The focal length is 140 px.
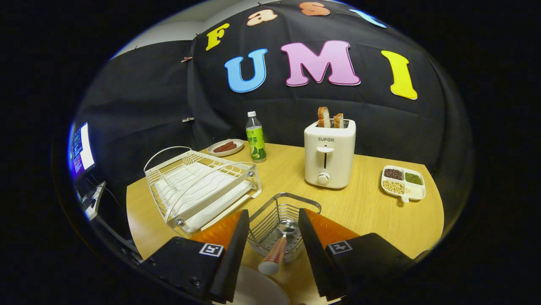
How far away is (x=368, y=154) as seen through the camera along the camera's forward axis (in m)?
0.541

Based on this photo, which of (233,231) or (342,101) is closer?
(233,231)

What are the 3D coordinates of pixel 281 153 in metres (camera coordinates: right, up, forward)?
(0.028, 0.023, 0.583)

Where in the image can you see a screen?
(82, 148)

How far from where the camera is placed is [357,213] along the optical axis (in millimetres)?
232

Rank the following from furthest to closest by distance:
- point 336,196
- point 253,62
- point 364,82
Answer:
1. point 253,62
2. point 364,82
3. point 336,196

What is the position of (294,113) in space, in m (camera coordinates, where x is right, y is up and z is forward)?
(0.095, 0.247, 0.627)

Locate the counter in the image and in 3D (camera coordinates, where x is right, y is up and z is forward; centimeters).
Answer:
[372,212], at (21.0, -13.3, 22.2)

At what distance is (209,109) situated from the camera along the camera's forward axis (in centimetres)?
89.1

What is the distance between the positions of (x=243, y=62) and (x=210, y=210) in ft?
2.712

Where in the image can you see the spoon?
[277,250]

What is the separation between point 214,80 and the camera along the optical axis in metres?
0.745

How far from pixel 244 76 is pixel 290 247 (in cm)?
85.7

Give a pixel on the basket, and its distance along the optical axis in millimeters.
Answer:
(277,222), 223 millimeters

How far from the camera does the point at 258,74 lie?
1.969 feet

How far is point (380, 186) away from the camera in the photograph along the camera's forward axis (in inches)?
11.30

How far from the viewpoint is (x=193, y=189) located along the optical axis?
37.3 centimetres

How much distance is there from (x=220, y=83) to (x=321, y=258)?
100.7cm

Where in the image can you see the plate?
(258,290)

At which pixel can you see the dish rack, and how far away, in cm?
(198,186), 38.9 cm

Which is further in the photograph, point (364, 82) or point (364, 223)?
point (364, 82)

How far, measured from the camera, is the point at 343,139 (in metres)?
0.257

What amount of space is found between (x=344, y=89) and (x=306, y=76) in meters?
0.178
